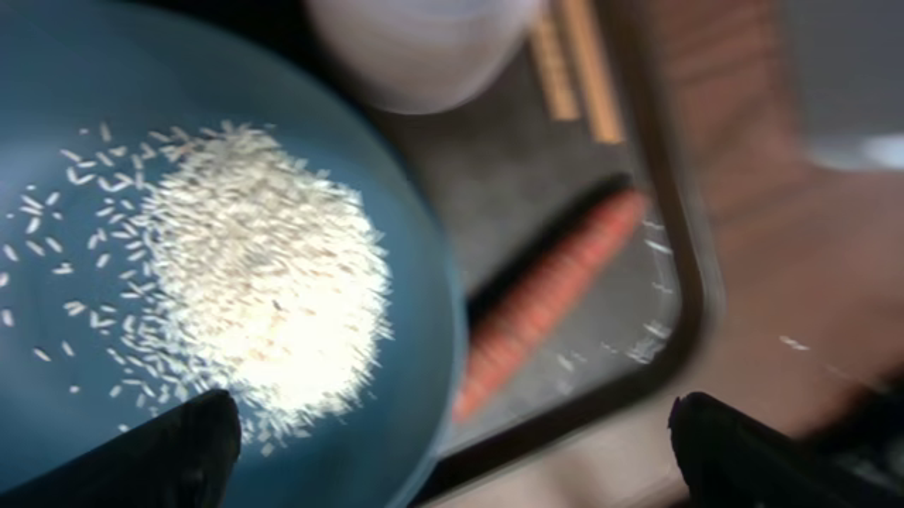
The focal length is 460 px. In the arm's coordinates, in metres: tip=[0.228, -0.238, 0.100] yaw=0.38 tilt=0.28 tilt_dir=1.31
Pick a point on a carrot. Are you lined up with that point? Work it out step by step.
Carrot: pixel (510, 333)
Going straight down, the gripper lands at: (414, 292)
Gap right in the picture ≈ 0.038 m
Gap up in the picture ≈ -0.018 m
Picture right, in the arm's axes = (cos(yaw), sin(yaw)) = (cos(0.38), sin(0.38)) = (0.929, 0.371)
Picture up, in the arm's axes = (-sin(yaw), cos(yaw)) = (-0.371, 0.929)
Move = gap right × picture right + gap up × picture up = 0.038 × (0.929, 0.371) + (-0.018) × (-0.371, 0.929) = (0.042, -0.003) m
Goal = tip + move = (0.228, -0.238) + (0.042, -0.003) = (0.270, -0.241) m
Length of the move = √(0.042² + (-0.003)²) = 0.042 m
Lined up (within 0.02 m)? 0.042 ≥ 0.02, so no
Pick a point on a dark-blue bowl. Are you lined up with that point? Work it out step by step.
Dark-blue bowl: pixel (120, 64)
Going straight down, the gripper lands at: (414, 292)
Gap right in the picture ≈ -0.098 m
Gap up in the picture ≈ 0.081 m
Picture right, in the arm's axes = (cos(yaw), sin(yaw)) = (cos(0.38), sin(0.38)) = (0.929, 0.371)
Picture up, in the arm's axes = (-sin(yaw), cos(yaw)) = (-0.371, 0.929)
Move = gap right × picture right + gap up × picture up = -0.098 × (0.929, 0.371) + 0.081 × (-0.371, 0.929) = (-0.121, 0.039) m
Goal = tip + move = (0.228, -0.238) + (-0.121, 0.039) = (0.107, -0.199) m
Length of the move = √((-0.121)² + 0.039²) = 0.127 m
Lined up (within 0.02 m)? 0.127 ≥ 0.02, so no
